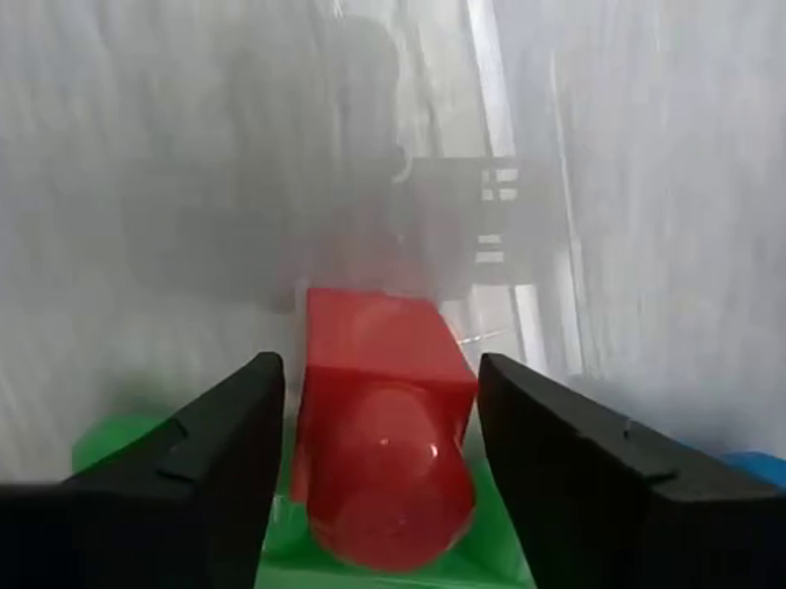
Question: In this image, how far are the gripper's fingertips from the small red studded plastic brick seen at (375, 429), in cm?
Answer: approximately 2.2 centimeters

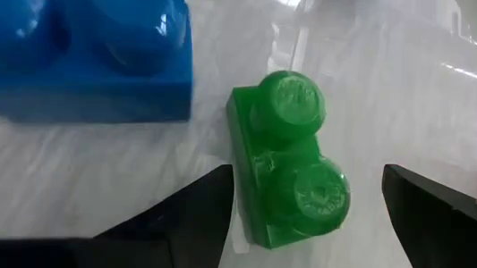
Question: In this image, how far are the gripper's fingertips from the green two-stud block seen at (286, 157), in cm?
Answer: approximately 1.3 centimeters

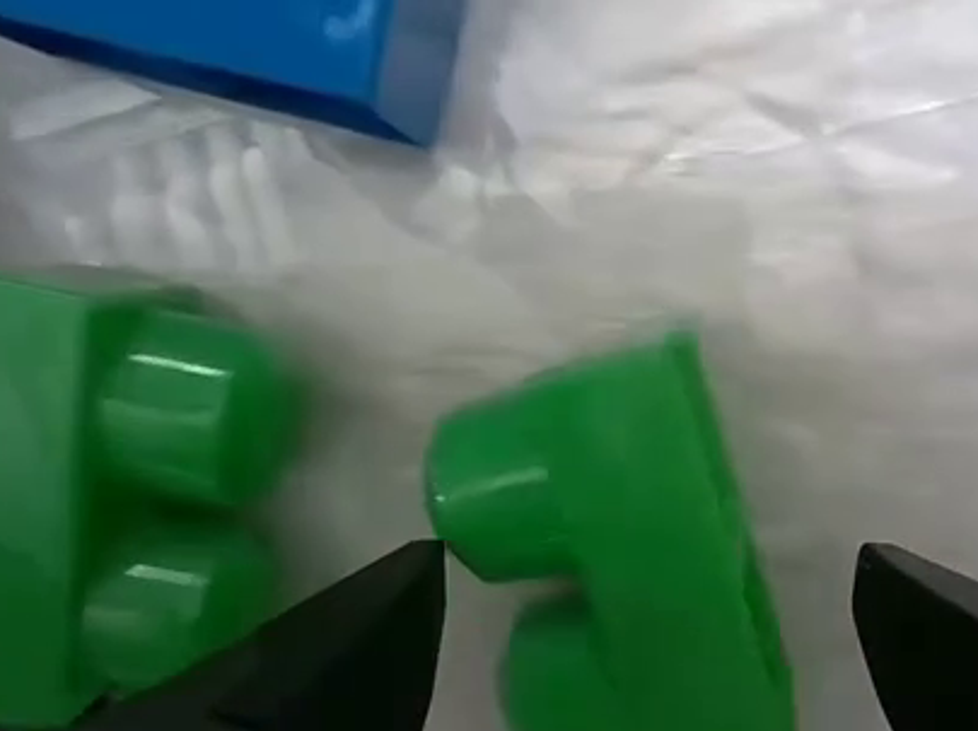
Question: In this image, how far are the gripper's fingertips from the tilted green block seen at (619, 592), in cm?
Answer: approximately 0.9 centimeters

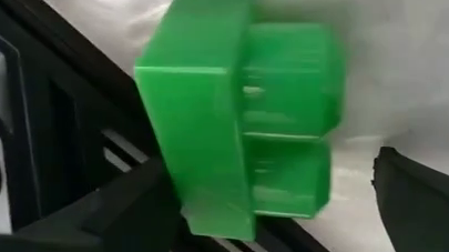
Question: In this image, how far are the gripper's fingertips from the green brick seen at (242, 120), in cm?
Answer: approximately 3.8 centimeters

